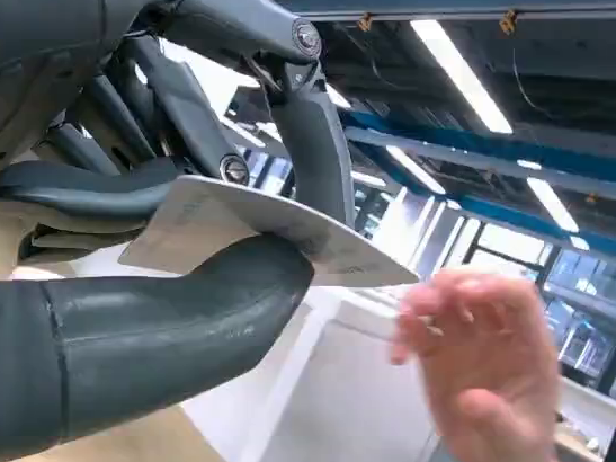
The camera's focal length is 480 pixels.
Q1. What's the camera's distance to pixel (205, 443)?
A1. 21.2 in

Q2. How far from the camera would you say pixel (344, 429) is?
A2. 13.6 in

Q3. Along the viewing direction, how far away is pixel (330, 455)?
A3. 13.5 in

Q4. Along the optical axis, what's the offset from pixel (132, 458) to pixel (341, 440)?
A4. -3.9 in

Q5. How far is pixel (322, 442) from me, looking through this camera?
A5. 13.2 in

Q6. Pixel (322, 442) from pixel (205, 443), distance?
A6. 10.1 in

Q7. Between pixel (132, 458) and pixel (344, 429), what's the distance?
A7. 9.0 in

